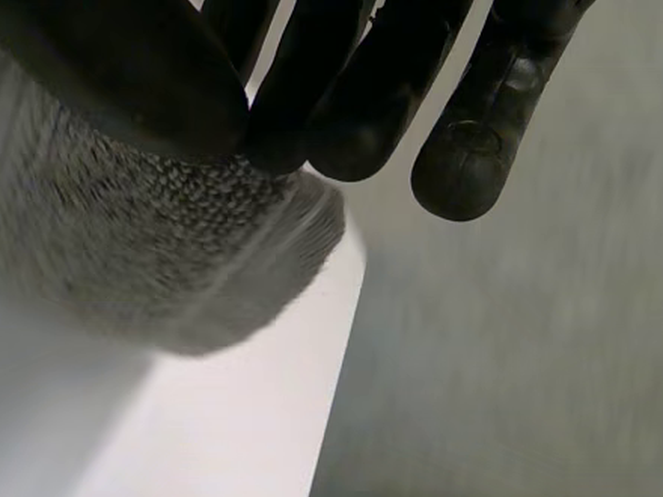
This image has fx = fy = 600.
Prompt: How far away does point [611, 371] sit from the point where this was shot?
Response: 70.3 centimetres.

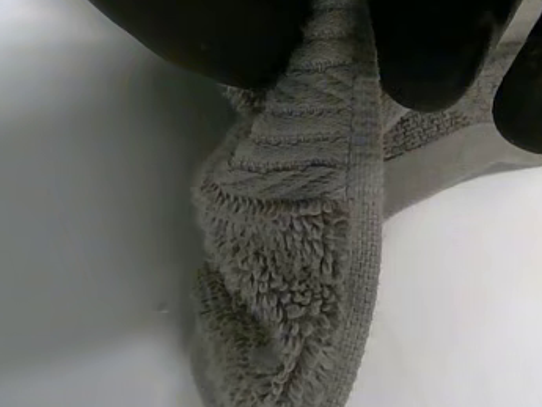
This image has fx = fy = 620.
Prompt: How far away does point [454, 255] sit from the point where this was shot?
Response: 22.9 centimetres.

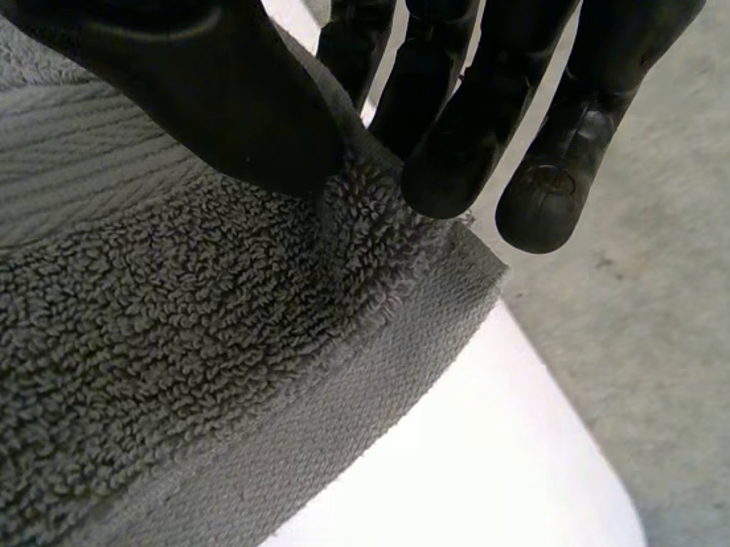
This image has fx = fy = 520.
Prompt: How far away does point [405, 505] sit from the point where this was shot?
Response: 25.0 centimetres.

